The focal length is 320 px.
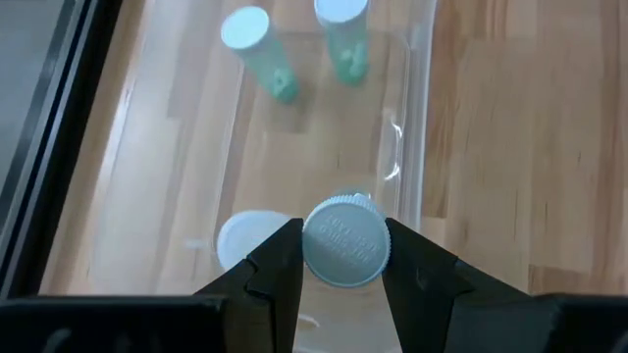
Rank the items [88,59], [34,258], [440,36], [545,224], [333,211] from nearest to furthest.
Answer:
[333,211] < [545,224] < [440,36] < [34,258] < [88,59]

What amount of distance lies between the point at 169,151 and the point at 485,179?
213 mm

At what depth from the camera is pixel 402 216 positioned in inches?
7.42

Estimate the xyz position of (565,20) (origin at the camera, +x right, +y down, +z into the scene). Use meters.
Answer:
(0.152, -0.097, 0.192)

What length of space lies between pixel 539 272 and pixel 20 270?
33.3cm

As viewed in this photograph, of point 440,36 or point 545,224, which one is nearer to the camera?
point 545,224

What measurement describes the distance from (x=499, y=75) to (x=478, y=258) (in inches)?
4.42

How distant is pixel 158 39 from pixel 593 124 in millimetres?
307

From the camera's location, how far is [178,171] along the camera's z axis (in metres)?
0.23

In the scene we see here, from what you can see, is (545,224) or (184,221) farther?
(184,221)

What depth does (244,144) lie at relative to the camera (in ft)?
0.73

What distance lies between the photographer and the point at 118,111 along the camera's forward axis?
0.25 metres

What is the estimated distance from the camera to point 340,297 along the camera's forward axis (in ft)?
0.61

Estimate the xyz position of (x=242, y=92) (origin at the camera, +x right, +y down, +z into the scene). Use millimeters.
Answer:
(-53, -63, 230)

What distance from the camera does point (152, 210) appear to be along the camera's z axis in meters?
0.23

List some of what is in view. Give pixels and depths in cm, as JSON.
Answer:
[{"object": "pale medicine bottle", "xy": [342, 240], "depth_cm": 9.0}]

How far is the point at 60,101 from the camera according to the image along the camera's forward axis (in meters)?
0.24

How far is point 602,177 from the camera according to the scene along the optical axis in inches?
6.70
